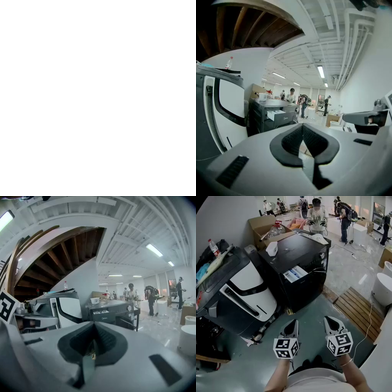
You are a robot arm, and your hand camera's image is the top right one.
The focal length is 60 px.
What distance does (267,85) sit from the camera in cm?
501.6

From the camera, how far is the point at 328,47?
1176mm

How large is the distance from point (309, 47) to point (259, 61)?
61.86 inches

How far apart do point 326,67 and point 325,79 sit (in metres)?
1.933

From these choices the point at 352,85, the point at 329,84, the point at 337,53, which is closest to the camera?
the point at 337,53

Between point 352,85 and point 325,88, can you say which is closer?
point 352,85

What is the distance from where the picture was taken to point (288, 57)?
2209 mm

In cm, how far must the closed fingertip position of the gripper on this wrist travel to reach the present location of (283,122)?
37.0

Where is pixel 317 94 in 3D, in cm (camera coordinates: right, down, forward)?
(200.5, -27.4, 457.4)

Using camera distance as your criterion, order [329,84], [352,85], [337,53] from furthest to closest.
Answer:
[329,84]
[352,85]
[337,53]

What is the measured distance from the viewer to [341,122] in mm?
1775

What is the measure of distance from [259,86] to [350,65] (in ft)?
10.421

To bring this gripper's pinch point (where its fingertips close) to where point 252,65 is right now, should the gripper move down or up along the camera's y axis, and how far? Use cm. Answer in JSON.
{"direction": "up", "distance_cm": 90.4}

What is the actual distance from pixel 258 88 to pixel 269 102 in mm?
1089

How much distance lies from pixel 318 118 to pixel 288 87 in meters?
3.519

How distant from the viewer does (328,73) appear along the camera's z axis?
8.805 ft

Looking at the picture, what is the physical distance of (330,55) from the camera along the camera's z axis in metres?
1.415

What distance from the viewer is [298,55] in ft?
6.259

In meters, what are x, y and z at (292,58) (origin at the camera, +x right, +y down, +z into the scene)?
(-0.133, -1.709, 2.214)

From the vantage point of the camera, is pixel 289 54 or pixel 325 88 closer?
pixel 289 54

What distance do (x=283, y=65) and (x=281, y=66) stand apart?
0.105 meters

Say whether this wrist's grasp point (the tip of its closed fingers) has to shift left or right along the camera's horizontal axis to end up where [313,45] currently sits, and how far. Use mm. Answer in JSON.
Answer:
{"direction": "right", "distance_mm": 494}

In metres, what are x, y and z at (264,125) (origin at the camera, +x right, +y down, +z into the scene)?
(-0.265, 0.236, 0.459)

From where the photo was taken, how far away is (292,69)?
11.030 ft

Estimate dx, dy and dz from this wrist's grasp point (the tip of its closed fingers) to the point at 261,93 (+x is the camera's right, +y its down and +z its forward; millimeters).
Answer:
(-413, -101, 544)

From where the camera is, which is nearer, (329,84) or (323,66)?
(323,66)

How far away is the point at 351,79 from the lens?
5.989 ft
